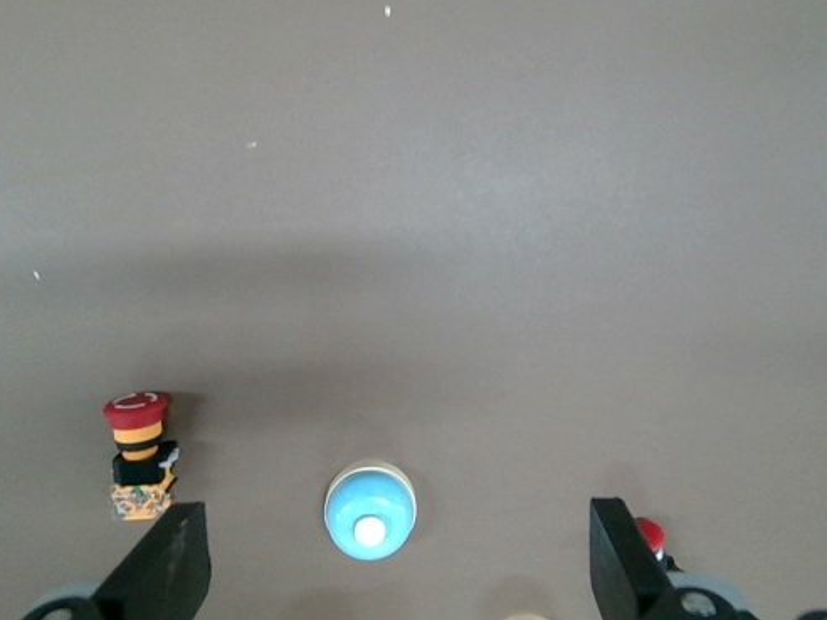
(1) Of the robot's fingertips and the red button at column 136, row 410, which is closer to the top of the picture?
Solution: the red button at column 136, row 410
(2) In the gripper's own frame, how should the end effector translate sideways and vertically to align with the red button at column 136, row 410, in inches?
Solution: 7.1 inches left and 2.2 inches down
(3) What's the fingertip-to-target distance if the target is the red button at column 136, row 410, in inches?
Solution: 12.3 inches
